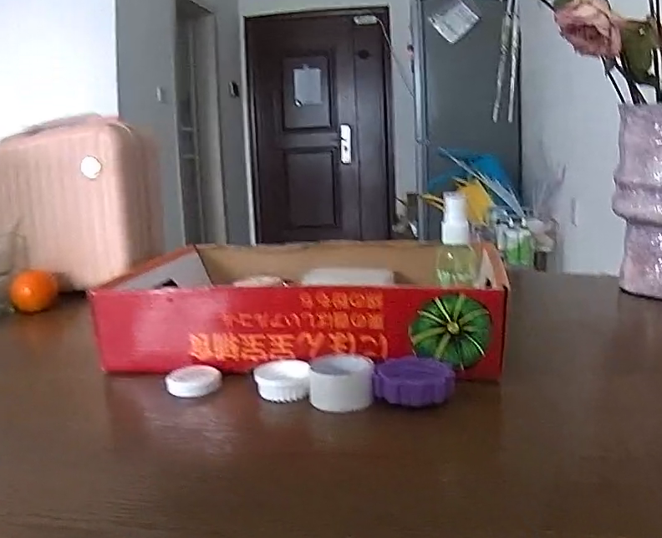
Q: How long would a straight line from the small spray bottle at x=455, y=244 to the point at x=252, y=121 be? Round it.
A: 476 cm
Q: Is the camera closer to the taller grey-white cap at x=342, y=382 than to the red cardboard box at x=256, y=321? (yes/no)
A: Yes
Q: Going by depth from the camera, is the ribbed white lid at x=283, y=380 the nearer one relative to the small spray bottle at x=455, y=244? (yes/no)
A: Yes
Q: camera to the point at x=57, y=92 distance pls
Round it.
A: 290 cm
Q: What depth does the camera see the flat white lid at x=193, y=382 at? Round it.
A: 43 cm
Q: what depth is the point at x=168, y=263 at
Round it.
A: 62 cm
